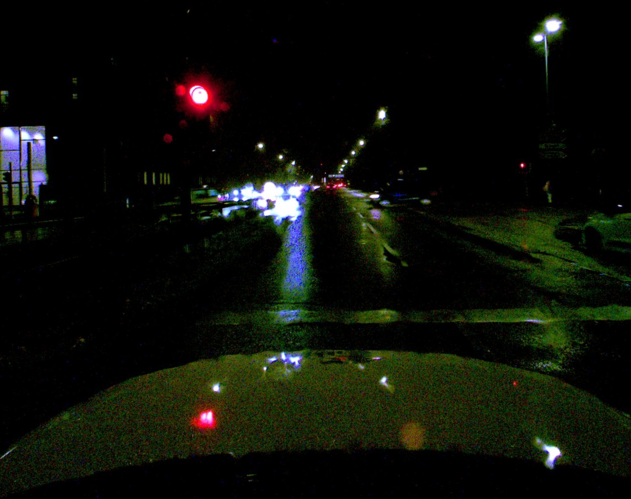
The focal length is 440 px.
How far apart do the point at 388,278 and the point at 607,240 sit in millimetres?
4756

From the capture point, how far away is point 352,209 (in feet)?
85.4

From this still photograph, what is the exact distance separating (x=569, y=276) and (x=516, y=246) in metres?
3.18

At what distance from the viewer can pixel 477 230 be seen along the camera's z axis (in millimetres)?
13793

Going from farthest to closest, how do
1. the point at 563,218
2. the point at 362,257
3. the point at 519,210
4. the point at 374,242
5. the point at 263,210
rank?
the point at 519,210, the point at 563,218, the point at 263,210, the point at 374,242, the point at 362,257

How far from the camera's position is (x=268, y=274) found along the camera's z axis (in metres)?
8.02

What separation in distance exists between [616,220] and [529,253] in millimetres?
1823

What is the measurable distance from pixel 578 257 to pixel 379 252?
4029mm

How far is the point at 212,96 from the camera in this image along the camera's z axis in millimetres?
8722

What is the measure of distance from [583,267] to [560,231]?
6196mm

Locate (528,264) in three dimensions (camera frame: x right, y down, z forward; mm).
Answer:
(3962, 284, 8114)

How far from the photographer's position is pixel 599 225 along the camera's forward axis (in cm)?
875

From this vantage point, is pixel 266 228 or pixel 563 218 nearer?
pixel 266 228

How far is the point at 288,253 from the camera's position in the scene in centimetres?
1028

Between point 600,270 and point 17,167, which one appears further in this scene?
point 17,167

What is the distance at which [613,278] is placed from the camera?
686 centimetres

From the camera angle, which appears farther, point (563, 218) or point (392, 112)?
point (392, 112)

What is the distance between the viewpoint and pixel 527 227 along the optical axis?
14.2 metres

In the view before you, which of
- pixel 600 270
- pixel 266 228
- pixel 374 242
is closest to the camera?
pixel 600 270

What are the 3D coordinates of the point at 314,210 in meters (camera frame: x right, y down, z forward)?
(-0.16, -3.72, 42.34)

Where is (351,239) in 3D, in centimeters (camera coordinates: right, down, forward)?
(103, -29, 1242)

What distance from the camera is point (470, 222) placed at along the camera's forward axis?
16.4 meters

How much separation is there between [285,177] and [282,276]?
34895 millimetres
